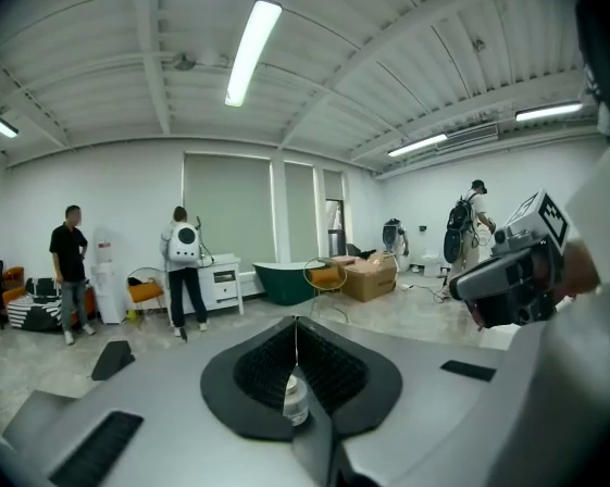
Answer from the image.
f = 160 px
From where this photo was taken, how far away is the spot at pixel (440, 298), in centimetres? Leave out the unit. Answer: 206.9
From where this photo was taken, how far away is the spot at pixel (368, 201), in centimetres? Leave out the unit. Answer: 423.6
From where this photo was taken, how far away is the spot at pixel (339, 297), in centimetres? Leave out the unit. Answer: 268.2
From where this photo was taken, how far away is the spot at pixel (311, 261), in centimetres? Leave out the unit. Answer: 309.0
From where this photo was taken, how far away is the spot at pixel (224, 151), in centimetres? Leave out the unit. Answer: 247.1
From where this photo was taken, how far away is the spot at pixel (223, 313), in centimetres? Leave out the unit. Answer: 215.8
